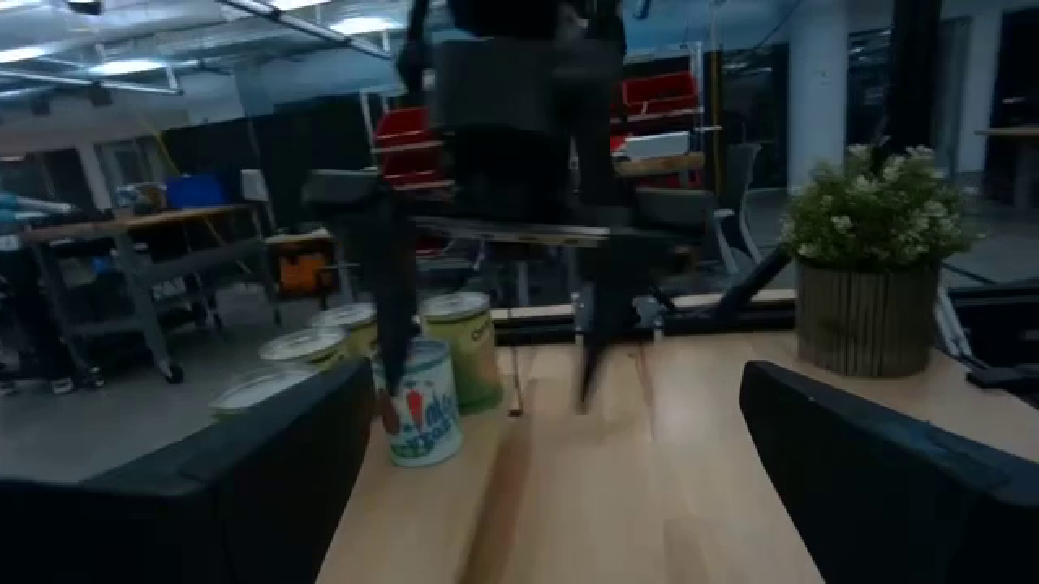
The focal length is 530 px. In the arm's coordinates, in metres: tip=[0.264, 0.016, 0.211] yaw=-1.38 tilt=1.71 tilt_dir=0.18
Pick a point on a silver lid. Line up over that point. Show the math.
Silver lid: at (452, 307)
Going straight down, the gripper lands: below the picture
Offset right in the picture ≈ -0.083 m
Offset up in the picture ≈ 0.357 m
Picture right, in the arm's axes = (cos(yaw), sin(yaw)) = (cos(-1.38), sin(-1.38)) = (0.190, -0.982)
Picture up, in the arm's axes = (-sin(yaw), cos(yaw)) = (0.982, 0.190)
Move = offset right × picture right + offset up × picture up = -0.083 × (0.190, -0.982) + 0.357 × (0.982, 0.190) = (0.335, 0.149) m
Goal = tip + move = (0.264, 0.016) + (0.335, 0.149) = (0.599, 0.165) m
Distance to move = √(0.335² + 0.149²) = 0.367 m
Lined up already (within 0.02 m)? 0.367 ≥ 0.02, so no
